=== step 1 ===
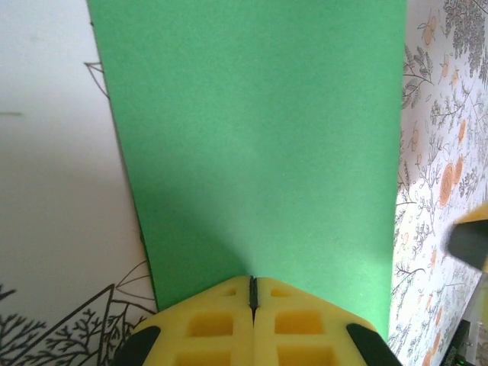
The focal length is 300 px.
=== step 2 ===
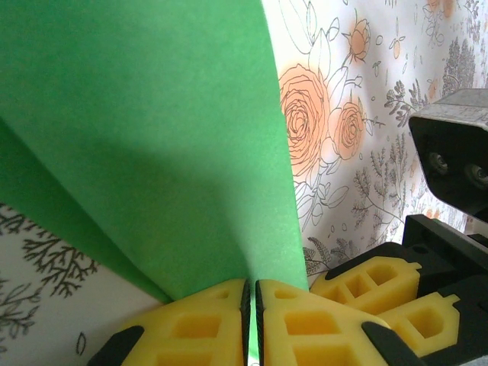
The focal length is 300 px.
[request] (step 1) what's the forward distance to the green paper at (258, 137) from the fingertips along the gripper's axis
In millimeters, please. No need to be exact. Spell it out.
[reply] sixteen millimetres
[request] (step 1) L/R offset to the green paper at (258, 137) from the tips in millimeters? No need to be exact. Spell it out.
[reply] two millimetres to the right
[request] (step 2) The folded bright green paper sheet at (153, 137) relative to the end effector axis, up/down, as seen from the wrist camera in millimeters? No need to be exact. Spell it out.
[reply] fifty-three millimetres up
